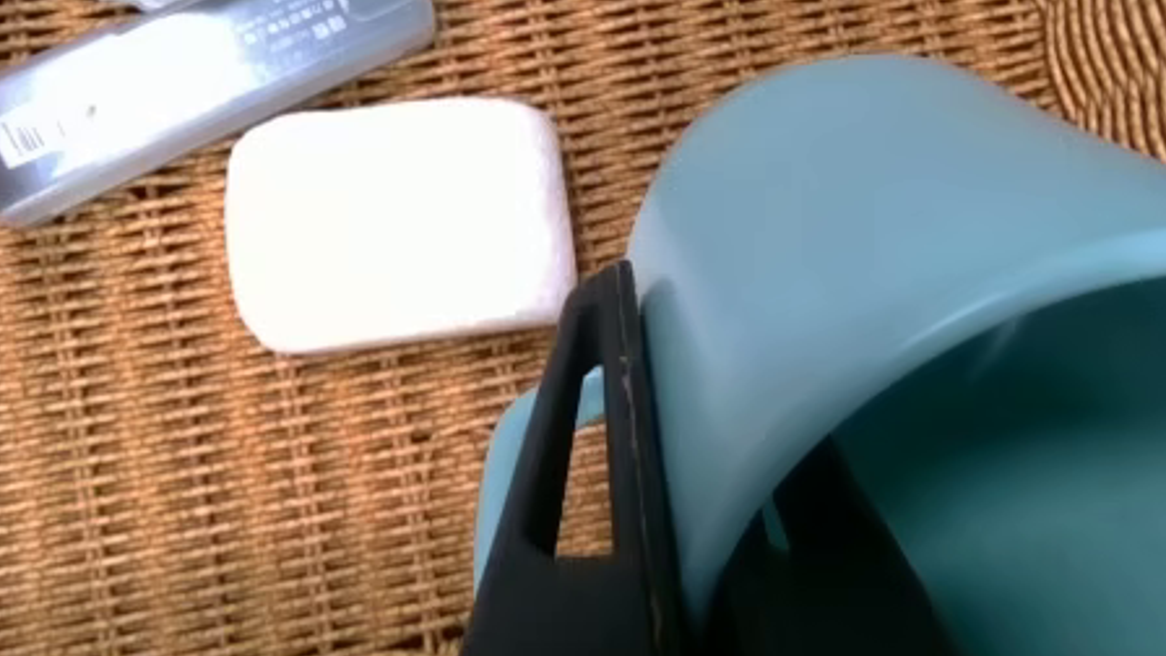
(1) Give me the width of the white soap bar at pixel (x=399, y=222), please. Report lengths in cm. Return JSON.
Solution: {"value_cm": 5.9}
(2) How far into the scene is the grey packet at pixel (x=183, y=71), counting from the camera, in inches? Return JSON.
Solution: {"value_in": 8.5}
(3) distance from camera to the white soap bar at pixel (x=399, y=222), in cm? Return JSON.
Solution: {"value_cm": 20.6}
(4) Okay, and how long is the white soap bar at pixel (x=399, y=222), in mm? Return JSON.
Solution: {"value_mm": 83}
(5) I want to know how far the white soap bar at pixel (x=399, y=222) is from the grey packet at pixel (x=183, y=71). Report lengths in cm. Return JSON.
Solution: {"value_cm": 7.2}
